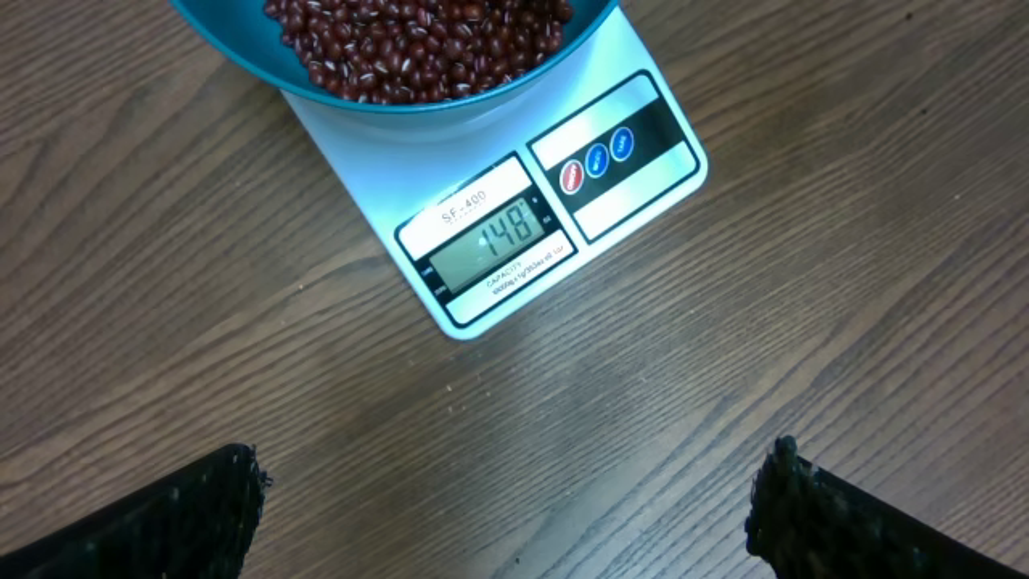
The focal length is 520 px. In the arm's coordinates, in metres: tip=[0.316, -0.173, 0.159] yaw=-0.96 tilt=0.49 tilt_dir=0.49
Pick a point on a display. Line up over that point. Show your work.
Display: at (508, 230)
Spot straight below the gripper: (493, 367)
Gap right in the image ≈ 0.006 m
Gap up in the image ≈ 0.066 m
Image right, in the arm's axes = (cos(yaw), sin(yaw)) = (cos(-0.96), sin(-0.96)) = (0.574, -0.819)
Image up, in the arm's axes = (-sin(yaw), cos(yaw)) = (0.819, 0.574)
Move = gap right × image right + gap up × image up = 0.006 × (0.574, -0.819) + 0.066 × (0.819, 0.574) = (0.057, 0.033) m
New position = tip + move = (0.316, -0.173) + (0.057, 0.033) = (0.373, -0.140) m
Length of the move = √(0.057² + 0.033²) = 0.066 m
Already lined up (within 0.02 m)? 0.066 ≥ 0.02, so no
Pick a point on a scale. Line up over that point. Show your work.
Scale: at (502, 195)
Spot straight below the gripper: (493, 367)
Gap right in the image ≈ 0.003 m
Gap up in the image ≈ 0.082 m
Image right, in the arm's axes = (cos(yaw), sin(yaw)) = (cos(-0.96), sin(-0.96)) = (0.574, -0.819)
Image up, in the arm's axes = (-sin(yaw), cos(yaw)) = (0.819, 0.574)
Move = gap right × image right + gap up × image up = 0.003 × (0.574, -0.819) + 0.082 × (0.819, 0.574) = (0.069, 0.045) m
New position = tip + move = (0.316, -0.173) + (0.069, 0.045) = (0.385, -0.128) m
Length of the move = √(0.069² + 0.045²) = 0.082 m
Already lined up (within 0.02 m)? 0.082 ≥ 0.02, so no
